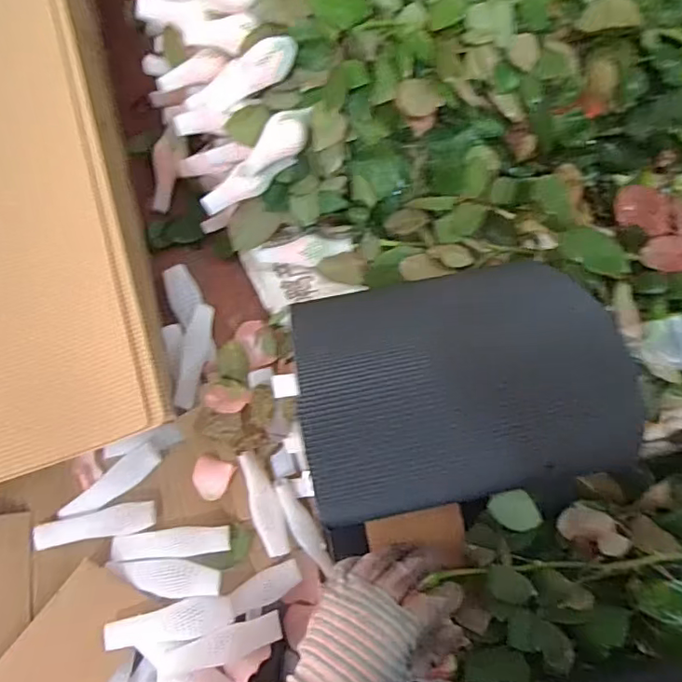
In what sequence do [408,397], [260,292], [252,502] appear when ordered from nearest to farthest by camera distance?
1. [408,397]
2. [252,502]
3. [260,292]

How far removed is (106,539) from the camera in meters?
0.48

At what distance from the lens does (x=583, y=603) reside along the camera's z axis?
0.42 metres

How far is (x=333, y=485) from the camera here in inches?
13.58

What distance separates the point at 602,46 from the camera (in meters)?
0.52

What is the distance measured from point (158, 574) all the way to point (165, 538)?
2.9 centimetres

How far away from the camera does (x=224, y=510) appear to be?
0.50 m

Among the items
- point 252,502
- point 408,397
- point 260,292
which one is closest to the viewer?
point 408,397

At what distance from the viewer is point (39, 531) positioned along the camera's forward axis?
46.9 centimetres

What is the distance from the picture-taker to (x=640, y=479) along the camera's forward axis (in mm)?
461

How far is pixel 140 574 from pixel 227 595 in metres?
0.07

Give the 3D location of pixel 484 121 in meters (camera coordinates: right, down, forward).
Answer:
(0.135, -0.207, 0.523)

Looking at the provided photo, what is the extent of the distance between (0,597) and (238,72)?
0.49 m

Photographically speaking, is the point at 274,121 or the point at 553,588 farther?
the point at 274,121

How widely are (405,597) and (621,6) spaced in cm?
55.2

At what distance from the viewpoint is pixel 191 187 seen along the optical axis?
598 mm

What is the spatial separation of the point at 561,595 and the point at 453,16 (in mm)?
484

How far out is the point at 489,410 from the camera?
0.38 metres

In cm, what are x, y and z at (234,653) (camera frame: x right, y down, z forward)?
(-8.8, 25.9, 45.9)

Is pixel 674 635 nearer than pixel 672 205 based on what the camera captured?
Yes

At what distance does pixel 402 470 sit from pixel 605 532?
0.19 metres

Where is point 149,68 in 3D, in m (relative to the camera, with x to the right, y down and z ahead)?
(-0.183, -0.261, 0.530)

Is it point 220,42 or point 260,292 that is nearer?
point 220,42
